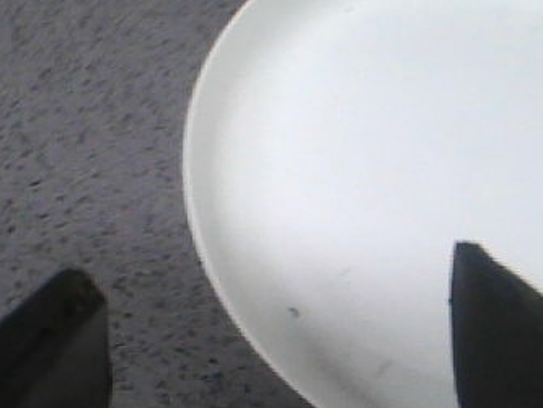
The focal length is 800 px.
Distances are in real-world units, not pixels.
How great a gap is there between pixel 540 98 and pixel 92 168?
15.5cm

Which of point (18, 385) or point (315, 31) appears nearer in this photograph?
point (18, 385)

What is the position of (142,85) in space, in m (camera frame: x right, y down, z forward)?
(-0.046, -0.042, 0.283)

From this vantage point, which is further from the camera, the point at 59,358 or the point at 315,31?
the point at 315,31

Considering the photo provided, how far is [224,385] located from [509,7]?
165mm

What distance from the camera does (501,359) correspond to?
0.104m

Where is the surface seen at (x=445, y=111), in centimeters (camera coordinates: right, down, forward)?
(6.0, -3.2, 27.2)

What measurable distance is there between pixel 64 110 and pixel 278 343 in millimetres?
112

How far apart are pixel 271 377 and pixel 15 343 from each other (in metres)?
0.157

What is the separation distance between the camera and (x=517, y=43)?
11.02 inches

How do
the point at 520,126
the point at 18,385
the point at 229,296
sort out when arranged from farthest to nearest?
1. the point at 520,126
2. the point at 229,296
3. the point at 18,385

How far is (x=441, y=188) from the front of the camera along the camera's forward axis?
26.1 cm

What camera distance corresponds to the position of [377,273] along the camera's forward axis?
0.826ft

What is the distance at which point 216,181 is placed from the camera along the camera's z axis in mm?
255

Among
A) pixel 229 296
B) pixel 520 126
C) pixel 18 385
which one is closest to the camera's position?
pixel 18 385

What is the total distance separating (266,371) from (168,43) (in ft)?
0.404

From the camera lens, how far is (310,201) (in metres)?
0.262

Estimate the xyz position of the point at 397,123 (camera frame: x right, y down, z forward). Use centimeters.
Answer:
(4.3, -2.8, 27.1)

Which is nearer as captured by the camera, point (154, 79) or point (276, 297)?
point (276, 297)

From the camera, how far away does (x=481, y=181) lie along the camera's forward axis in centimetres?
26.1

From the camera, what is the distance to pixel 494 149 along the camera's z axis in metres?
0.266

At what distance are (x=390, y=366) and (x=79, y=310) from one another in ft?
0.506

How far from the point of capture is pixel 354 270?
0.828 ft
